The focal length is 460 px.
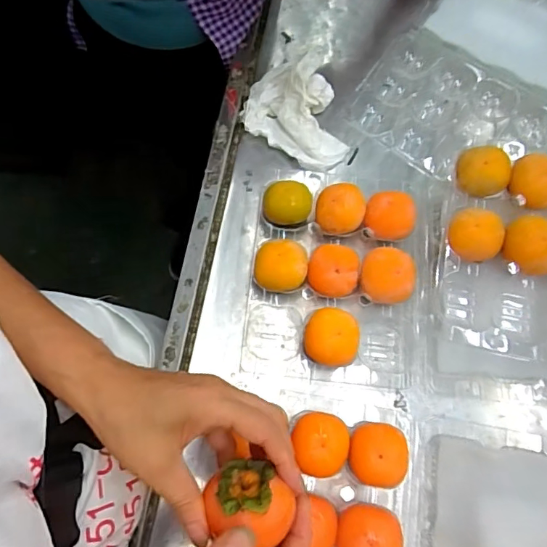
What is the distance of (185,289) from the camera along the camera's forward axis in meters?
0.46

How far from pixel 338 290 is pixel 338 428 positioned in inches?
5.24

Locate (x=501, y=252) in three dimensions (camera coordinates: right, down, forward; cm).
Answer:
(22.0, -2.1, 44.5)

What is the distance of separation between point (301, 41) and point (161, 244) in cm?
83.5

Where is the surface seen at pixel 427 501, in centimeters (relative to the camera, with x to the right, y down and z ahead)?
(14.0, 20.7, 41.8)

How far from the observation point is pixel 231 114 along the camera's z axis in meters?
0.53

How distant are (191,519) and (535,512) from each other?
30.9cm

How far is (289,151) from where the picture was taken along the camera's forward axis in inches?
20.93

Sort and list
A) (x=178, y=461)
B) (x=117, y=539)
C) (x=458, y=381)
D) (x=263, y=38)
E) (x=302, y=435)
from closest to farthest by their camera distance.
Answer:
(x=178, y=461), (x=117, y=539), (x=302, y=435), (x=458, y=381), (x=263, y=38)

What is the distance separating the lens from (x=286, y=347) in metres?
0.47

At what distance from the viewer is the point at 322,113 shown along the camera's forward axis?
56.3cm

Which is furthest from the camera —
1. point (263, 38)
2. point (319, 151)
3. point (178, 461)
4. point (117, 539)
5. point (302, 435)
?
point (263, 38)

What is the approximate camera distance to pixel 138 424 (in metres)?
0.27

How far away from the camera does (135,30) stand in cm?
53.0

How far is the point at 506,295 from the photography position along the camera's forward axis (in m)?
0.45

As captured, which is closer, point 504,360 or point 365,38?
point 504,360

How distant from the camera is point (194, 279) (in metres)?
0.46

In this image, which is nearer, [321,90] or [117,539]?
[117,539]

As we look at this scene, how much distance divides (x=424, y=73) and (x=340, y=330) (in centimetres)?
33.7

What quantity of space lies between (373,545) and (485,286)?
0.840ft

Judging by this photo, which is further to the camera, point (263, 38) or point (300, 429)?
point (263, 38)

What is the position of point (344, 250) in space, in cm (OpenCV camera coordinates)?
(7.1, -2.3, 46.1)

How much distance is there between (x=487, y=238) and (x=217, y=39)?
14.79 inches
